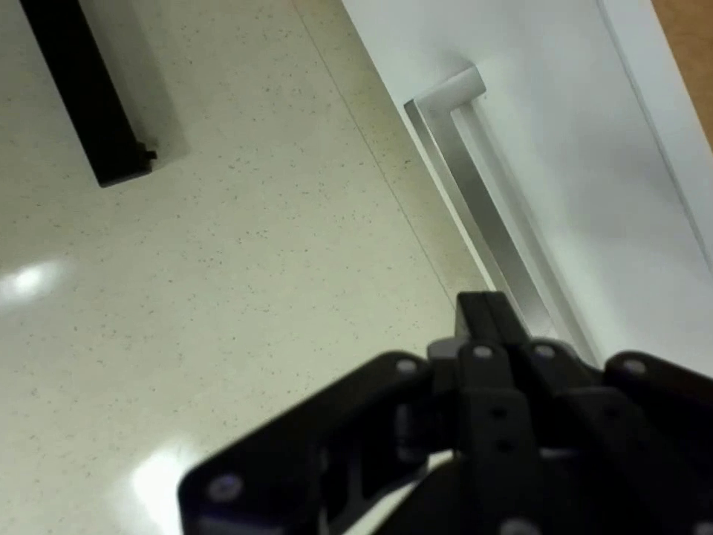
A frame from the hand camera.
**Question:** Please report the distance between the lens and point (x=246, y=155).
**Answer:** The depth is 0.951 m.

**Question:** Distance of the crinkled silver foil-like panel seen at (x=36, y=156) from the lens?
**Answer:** I don't see a crinkled silver foil-like panel.

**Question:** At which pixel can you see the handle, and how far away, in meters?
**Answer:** (x=484, y=212), 0.234 m

